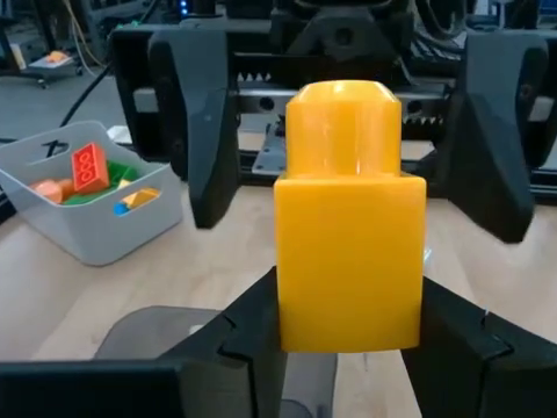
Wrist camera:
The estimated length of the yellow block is 6 cm.
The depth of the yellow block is 8 cm.
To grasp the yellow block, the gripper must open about 3 cm.
